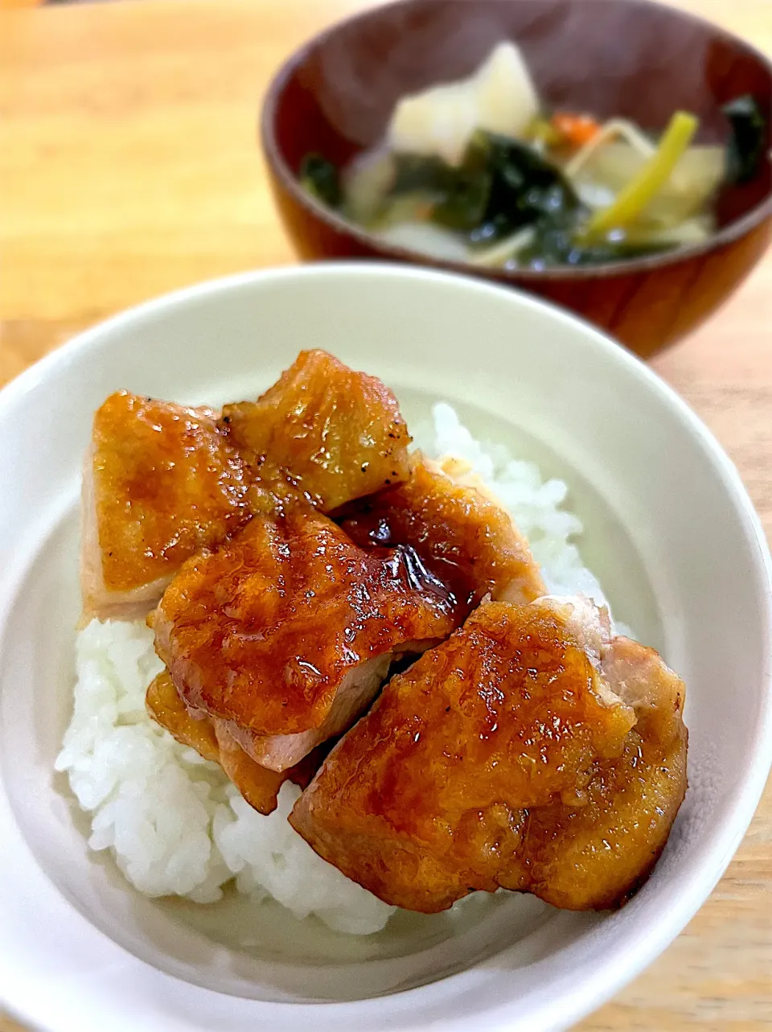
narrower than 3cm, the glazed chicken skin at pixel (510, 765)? No
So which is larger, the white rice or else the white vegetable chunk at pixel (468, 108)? The white rice
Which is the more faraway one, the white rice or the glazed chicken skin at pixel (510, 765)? The white rice
